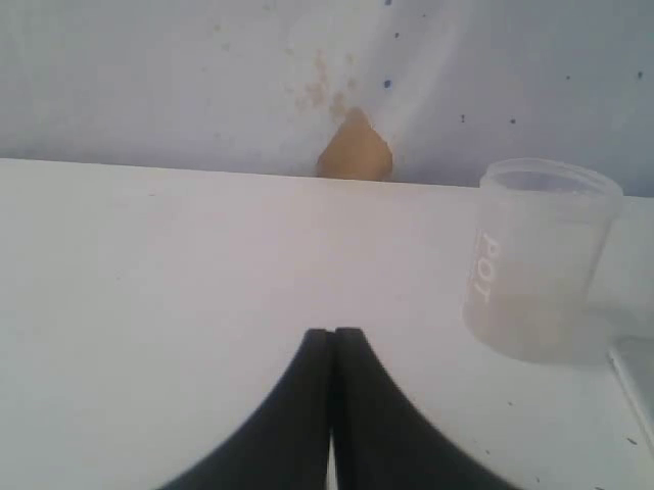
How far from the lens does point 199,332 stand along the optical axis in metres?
0.39

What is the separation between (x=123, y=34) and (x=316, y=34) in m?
0.23

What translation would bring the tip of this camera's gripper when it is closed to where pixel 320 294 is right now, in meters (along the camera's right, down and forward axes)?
(-0.006, 0.032, 0.323)

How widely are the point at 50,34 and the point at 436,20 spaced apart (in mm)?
465

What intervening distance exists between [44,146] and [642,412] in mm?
745

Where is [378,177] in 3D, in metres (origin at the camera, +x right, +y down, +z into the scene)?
(0.075, -0.064, 0.708)

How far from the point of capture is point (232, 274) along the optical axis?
46.5cm

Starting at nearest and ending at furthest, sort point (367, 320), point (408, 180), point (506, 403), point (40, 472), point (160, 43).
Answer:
point (40, 472), point (506, 403), point (367, 320), point (160, 43), point (408, 180)

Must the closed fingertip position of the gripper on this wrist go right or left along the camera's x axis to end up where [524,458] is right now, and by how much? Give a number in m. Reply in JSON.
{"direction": "right", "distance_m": 0.120}

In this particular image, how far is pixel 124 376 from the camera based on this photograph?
0.35m

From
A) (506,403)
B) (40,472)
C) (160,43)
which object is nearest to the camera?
(40,472)

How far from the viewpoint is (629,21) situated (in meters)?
0.58

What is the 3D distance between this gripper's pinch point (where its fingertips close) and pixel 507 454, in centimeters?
24.9

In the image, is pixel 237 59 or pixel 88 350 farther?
pixel 237 59

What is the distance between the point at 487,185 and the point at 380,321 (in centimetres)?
13.9

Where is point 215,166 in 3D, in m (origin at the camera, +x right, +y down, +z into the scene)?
(-0.157, -0.079, 0.719)

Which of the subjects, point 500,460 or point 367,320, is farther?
point 367,320

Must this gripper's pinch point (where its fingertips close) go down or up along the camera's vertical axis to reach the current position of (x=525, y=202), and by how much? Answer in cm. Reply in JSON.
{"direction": "up", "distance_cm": 4.6}

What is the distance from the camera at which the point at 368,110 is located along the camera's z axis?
2.162 feet

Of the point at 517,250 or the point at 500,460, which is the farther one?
the point at 517,250

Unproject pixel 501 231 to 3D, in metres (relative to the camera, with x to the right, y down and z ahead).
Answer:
(0.127, 0.006, 0.364)

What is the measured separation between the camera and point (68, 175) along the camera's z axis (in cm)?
64.7

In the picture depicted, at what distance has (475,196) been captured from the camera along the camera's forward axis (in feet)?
2.14

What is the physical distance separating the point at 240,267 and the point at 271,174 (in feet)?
0.88

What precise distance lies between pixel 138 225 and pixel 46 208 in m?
0.11

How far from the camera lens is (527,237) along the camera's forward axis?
35.5cm

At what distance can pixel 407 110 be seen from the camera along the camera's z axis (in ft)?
2.15
